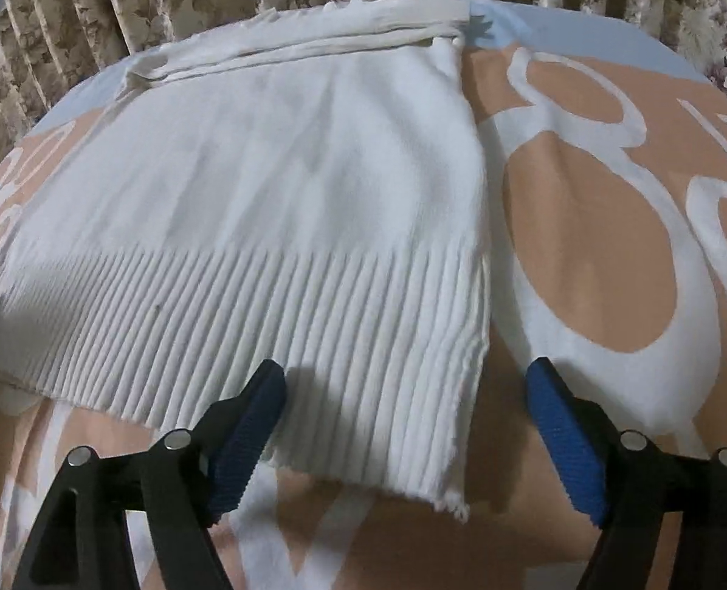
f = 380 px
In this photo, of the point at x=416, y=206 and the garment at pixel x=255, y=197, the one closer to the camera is the point at x=416, y=206.
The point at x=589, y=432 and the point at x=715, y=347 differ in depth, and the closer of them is the point at x=589, y=432.
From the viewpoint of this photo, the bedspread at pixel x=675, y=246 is 13 cm away.
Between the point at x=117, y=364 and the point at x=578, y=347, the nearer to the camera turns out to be the point at x=578, y=347.
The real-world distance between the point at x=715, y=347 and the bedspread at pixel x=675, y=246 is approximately 5 cm.
